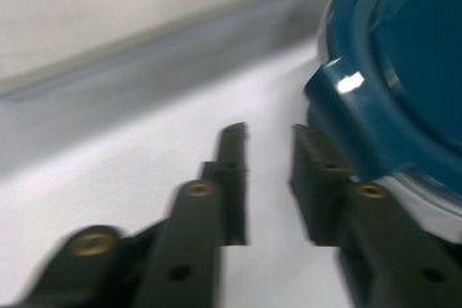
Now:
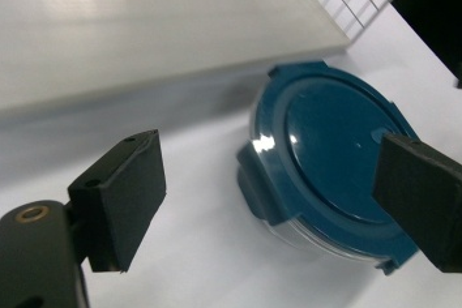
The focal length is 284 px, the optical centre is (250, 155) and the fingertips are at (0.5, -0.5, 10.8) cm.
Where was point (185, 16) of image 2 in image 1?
out of view
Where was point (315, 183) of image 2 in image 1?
[426, 115]
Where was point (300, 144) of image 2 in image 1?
[397, 63]
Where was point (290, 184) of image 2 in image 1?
[386, 120]
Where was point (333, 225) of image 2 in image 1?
[460, 176]
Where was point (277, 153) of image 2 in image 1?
[363, 80]
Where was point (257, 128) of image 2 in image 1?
[331, 49]
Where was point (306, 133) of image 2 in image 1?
[403, 47]
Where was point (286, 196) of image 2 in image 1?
[382, 138]
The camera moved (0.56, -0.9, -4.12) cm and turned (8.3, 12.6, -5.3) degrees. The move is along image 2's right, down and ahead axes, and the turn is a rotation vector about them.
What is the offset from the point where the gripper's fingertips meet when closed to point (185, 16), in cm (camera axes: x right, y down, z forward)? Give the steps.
Same point in image 1: out of view, so can't triangulate
Estimated depth: about 26.9 cm
Right of the camera = (x - centre x) * depth / focal length = (185 - 250) * 26.9 / 284 = -6.2 cm
Down from the camera = (y - centre y) * depth / focal length = (16 - 155) * 26.9 / 284 = -13.2 cm
Offset = (right, down, depth) - fingertips = (-6.2, -13.2, 26.9) - (0.5, -0.5, 10.8) = (-6.7, -12.7, 16.1) cm
Between the fingers? no
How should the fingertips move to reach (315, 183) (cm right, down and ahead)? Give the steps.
Same point in image 1: (426, 115)
Lens distortion: small
Corrected for the turn = (426, 115) rotated by (-8.3, -12.6, 5.3) degrees = (349, 170)
Shift in x = 349 - 315 = 34 px
Pixels from centre = 349 - 250 = 99 px
Depth = (focal length * move right - pixels from centre * move ahead) / shift = (284 * 0.56 - 99 * (-4.12)) / 34 = (159.04 - (-407.88)) / 34 = 566.92 / 34 = 16.7 cm
Right of the camera = (x - centre x) * depth / focal length = (315 - 250) * 16.7 / 284 = 3.8 cm
Down from the camera = (y - centre y) * depth / focal length = (183 - 155) * 16.7 / 284 = 1.6 cm
Offset = (right, down, depth) - fingertips = (3.8, 1.6, 16.7) - (0.5, -0.5, 10.8) = (3.3, 2.1, 5.9) cm
Between the fingers? no
